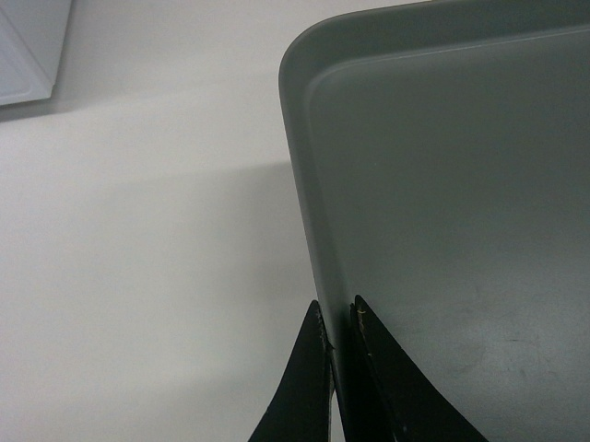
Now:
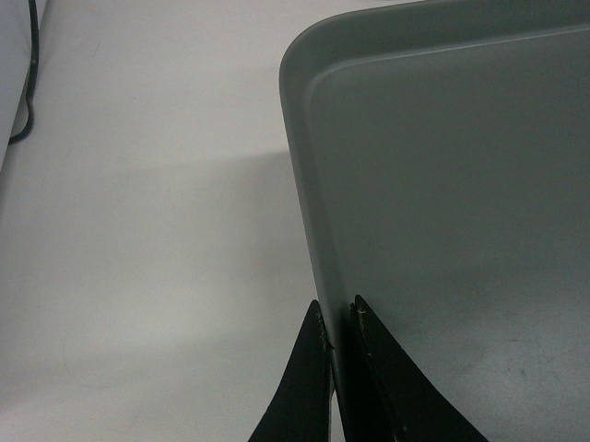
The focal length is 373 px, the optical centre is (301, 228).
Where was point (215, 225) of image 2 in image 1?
[209, 38]
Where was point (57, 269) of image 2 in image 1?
[108, 59]
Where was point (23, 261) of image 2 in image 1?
[86, 56]
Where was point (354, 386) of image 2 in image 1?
on the gripper
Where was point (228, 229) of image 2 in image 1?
[218, 40]
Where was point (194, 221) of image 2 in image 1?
[196, 37]
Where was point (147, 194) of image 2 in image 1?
[165, 26]
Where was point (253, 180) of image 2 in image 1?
[235, 18]
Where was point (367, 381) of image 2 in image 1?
on the gripper
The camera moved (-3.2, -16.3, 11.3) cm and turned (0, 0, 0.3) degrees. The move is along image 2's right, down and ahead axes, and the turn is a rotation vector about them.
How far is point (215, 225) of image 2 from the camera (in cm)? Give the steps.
Match in image 1: (209, 38)
Lens distortion: small
Corrected for the turn = (209, 38) rotated by (0, 0, -0.3) degrees = (208, 38)
Parallax in y = 38 - 225 = -187 px
Pixels from centre = 38 - 228 = -190 px
Depth = (focal length * move down - pixels from centre * move ahead) / parallax = (373 * (-16.3) - (-190) * 11.3) / (-187) = (-6079.9 - (-2147)) / (-187) = -3932.9 / (-187) = 21.0 cm
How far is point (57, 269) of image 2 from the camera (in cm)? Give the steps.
Match in image 1: (108, 59)
Lens distortion: small
Corrected for the turn = (108, 59) rotated by (0, 0, -0.3) degrees = (107, 60)
Parallax in y = 60 - 269 = -209 px
Pixels from centre = 60 - 228 = -168 px
Depth = (focal length * move down - pixels from centre * move ahead) / parallax = (373 * (-16.3) - (-168) * 11.3) / (-209) = (-6079.9 - (-1898.4)) / (-209) = -4181.5 / (-209) = 20.0 cm
